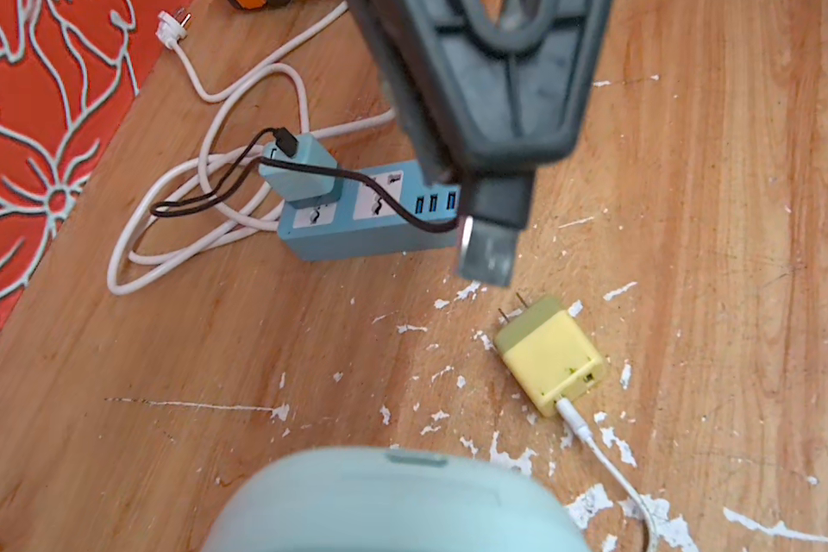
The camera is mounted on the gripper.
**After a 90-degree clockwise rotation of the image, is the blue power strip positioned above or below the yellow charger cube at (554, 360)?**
above

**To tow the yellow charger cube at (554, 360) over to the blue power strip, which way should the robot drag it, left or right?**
left

